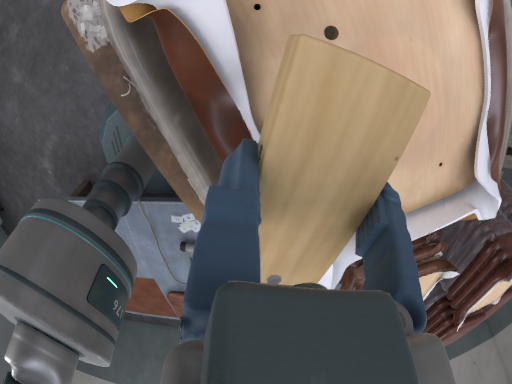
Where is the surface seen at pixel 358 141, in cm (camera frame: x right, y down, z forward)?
(4.8, -2.4, 10.4)

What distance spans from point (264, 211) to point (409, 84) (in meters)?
0.098

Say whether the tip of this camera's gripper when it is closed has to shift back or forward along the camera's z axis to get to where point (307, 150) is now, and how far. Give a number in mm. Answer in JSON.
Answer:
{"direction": "back", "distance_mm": 42}

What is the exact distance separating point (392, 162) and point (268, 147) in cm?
6.5

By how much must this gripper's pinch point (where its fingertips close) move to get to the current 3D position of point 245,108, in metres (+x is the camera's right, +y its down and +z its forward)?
(-0.007, -0.055, 0.052)

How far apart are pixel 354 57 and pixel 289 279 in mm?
150

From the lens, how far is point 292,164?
11.2 cm

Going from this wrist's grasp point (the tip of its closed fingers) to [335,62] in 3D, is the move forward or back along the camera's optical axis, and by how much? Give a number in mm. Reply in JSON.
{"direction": "back", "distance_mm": 67}

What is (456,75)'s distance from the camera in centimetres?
17.7

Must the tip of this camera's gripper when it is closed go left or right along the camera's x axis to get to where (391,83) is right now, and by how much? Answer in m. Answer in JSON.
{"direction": "right", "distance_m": 0.061}

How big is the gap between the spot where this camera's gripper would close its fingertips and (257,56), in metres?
0.104

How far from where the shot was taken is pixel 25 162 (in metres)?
1.147

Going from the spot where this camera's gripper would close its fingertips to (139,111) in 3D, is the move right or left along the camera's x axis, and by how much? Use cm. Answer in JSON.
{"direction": "left", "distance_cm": 14.7}

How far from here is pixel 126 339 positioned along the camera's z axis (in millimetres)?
2320

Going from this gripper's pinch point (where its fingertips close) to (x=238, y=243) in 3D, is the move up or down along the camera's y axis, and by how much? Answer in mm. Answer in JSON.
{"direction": "down", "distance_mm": 33}

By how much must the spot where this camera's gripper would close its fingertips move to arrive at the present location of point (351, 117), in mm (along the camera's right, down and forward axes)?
(44, -15, -52)

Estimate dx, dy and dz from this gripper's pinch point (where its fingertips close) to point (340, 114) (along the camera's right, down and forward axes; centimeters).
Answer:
(3.9, -1.6, -5.3)

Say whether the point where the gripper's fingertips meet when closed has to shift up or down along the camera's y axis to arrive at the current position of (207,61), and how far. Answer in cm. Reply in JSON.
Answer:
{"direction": "up", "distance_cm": 8.0}

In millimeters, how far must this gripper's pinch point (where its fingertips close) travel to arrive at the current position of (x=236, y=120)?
75

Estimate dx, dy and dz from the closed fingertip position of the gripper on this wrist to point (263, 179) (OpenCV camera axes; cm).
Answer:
(0.5, 1.1, -3.3)
